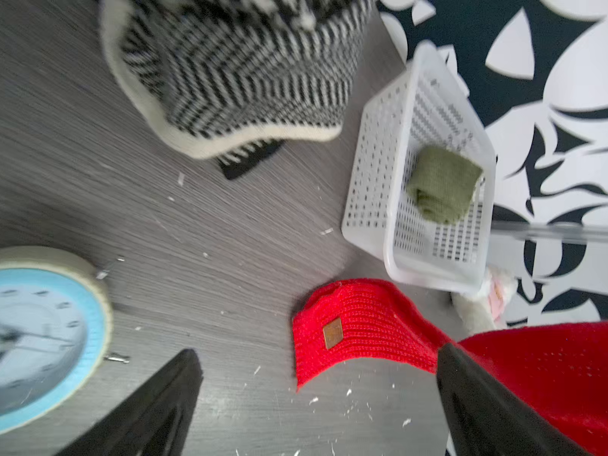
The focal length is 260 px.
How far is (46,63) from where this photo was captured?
0.171 meters

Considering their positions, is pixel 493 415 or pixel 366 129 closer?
pixel 493 415

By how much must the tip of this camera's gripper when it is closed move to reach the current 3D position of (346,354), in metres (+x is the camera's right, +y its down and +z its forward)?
(0.045, 0.085, 0.193)

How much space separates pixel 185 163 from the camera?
0.229m

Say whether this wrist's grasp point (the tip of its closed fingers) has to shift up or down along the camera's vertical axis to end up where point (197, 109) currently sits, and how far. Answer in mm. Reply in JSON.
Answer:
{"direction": "up", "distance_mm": 121}

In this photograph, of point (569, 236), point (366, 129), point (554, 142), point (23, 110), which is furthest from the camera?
point (569, 236)

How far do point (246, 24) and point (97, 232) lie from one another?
0.172 metres

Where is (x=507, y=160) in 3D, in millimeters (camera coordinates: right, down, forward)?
(493, -153, 596)

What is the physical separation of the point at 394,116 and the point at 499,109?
355 millimetres

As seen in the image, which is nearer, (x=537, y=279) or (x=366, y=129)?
(x=366, y=129)

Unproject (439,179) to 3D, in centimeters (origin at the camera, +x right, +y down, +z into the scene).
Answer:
(23.2, -7.9, 42.7)

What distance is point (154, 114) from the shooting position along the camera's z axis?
0.197 meters

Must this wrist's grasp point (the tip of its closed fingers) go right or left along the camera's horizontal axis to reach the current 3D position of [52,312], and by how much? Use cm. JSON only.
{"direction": "left", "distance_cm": 14.6}

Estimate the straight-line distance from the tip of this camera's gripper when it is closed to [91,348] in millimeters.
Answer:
140

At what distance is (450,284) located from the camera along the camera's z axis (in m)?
0.368

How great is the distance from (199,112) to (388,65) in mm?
376

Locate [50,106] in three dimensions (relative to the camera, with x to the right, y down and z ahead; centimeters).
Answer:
(-16.9, -7.6, 17.4)

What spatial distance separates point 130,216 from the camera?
206 millimetres

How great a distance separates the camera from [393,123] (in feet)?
0.990

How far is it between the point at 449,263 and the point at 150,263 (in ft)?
1.603

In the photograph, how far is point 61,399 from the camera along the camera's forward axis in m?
0.149

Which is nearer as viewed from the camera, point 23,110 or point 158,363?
point 23,110

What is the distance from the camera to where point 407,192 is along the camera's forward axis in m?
0.454

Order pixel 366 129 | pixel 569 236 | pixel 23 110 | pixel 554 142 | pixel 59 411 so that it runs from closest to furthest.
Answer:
1. pixel 23 110
2. pixel 59 411
3. pixel 366 129
4. pixel 554 142
5. pixel 569 236

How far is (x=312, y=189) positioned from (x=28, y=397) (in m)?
0.273

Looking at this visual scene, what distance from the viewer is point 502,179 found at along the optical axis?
0.659 meters

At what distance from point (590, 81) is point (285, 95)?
535mm
